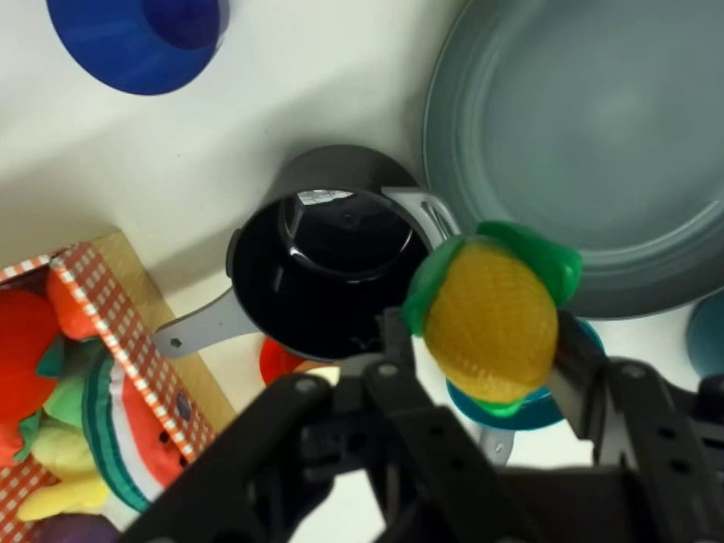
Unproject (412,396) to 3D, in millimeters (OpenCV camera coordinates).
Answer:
(10, 26, 114)

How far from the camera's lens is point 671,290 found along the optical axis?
36.9cm

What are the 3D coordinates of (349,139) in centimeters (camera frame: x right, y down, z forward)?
(-0.8, -8.4, 35.5)

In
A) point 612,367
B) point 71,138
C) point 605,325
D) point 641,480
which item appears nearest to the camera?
point 641,480

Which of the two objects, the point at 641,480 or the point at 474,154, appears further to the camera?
the point at 474,154

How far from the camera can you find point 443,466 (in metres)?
0.088

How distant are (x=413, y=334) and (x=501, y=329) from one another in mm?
28

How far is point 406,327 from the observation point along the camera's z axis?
0.151 meters

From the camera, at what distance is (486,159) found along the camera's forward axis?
35.2 cm

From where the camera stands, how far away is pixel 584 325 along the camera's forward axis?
1.249 ft

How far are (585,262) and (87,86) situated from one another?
1.121 ft

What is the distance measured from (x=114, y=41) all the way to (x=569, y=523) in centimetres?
30.4

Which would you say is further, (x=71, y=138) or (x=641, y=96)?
(x=71, y=138)

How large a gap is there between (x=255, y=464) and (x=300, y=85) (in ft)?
0.941

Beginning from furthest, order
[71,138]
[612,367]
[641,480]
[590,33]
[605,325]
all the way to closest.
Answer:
1. [605,325]
2. [71,138]
3. [590,33]
4. [612,367]
5. [641,480]

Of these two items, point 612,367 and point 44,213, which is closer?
point 612,367

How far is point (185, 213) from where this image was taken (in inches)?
14.91

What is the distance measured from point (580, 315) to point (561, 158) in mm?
105

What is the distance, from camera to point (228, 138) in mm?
356

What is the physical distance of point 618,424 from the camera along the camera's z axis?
0.104 meters

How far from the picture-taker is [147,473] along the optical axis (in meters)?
0.337

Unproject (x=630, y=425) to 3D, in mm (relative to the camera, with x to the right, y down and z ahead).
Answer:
(48, 27, 97)

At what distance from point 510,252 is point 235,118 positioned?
0.808ft
